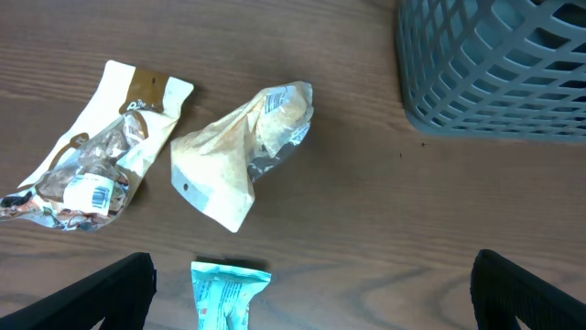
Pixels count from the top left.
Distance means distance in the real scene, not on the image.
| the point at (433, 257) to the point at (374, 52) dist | 303 millimetres |
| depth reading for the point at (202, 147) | 329 millimetres |
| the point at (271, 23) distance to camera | 453 millimetres |
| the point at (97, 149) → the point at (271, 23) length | 299 millimetres |
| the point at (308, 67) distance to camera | 434 millimetres |
